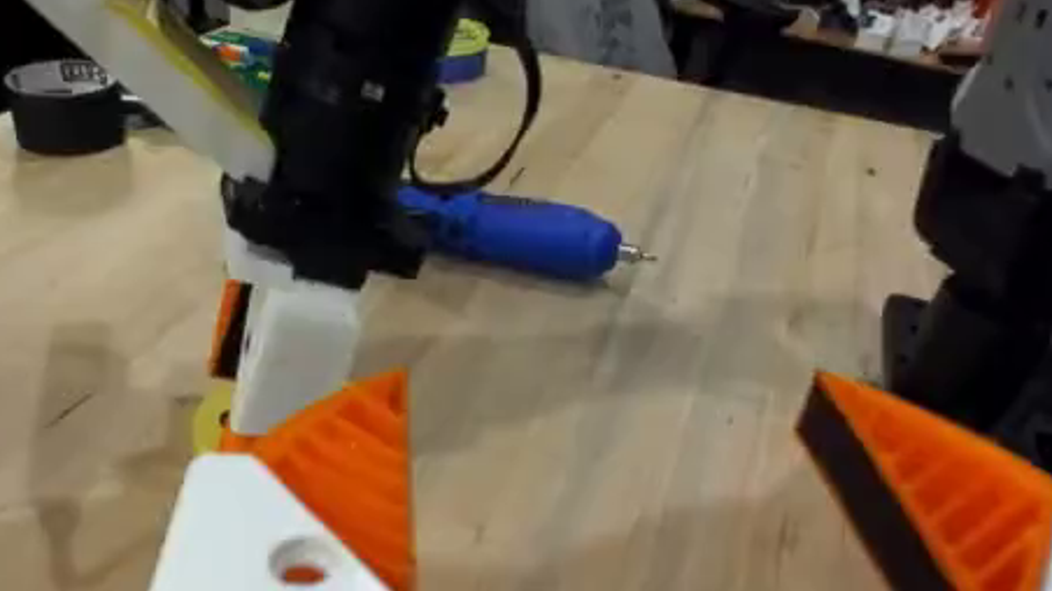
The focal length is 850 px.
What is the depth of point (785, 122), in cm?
84.5
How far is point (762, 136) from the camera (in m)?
0.804
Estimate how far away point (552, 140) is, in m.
0.764
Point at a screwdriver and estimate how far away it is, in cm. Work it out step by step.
Position in the image: (527, 236)
Edge pixels: (519, 269), (531, 200)
Size in pixels = √((531 - 519)² + (269 - 200)²) = 70 px
Real size ≈ 4.5 cm
Depth = focal length · real size / size in pixels = 850 · 4.5 / 70 = 54.6 cm
